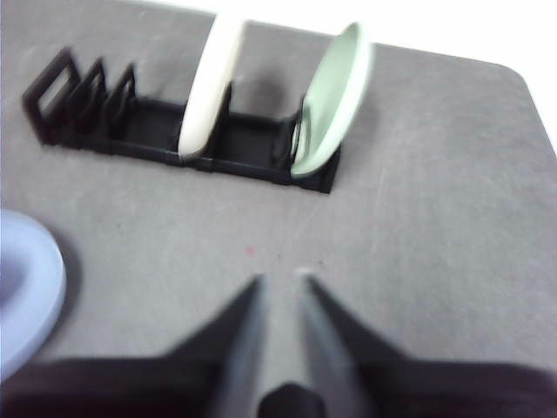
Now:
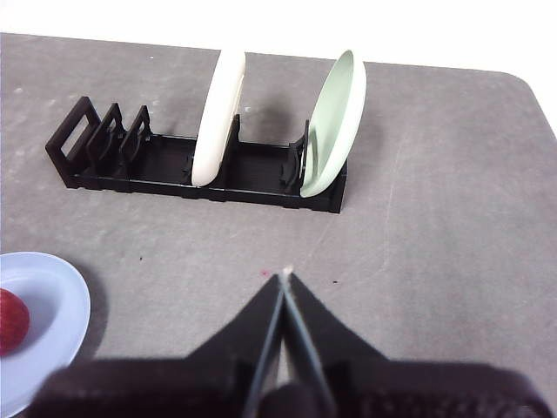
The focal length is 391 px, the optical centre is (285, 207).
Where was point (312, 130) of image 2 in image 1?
[307, 106]
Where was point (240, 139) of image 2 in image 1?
[231, 109]
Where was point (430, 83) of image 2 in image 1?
[428, 69]
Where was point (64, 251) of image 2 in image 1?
[37, 211]
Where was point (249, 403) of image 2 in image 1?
on the gripper
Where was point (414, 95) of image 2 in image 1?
[412, 79]
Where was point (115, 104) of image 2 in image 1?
[99, 59]
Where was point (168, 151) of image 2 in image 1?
[154, 115]
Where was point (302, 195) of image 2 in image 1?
[293, 172]
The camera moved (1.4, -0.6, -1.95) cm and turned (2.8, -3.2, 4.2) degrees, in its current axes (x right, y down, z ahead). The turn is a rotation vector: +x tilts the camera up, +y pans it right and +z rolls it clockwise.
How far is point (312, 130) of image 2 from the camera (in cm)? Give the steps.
Same point in image 1: (307, 106)
Lens distortion: small
Without the rotation = (307, 106) rotated by (-2.8, 3.2, -4.2) degrees = (322, 124)
Shift in x = 322 - 312 = 10 px
Pixels from centre = 322 - 285 = 37 px
Depth = (focal length * move right - pixels from centre * move ahead) / shift = (391 * 1.4 - 37 * (-1.95)) / 10 = (547.4 - (-72.15)) / 10 = 619.55 / 10 = 62.0 cm
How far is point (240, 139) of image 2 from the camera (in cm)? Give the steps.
Same point in image 1: (231, 109)
Lens distortion: small
Without the rotation = (231, 109) rotated by (-2.8, 3.2, -4.2) degrees = (247, 133)
Shift in x = 247 - 240 = 7 px, too small to triangulate
Estimated depth ~ 65.7 cm
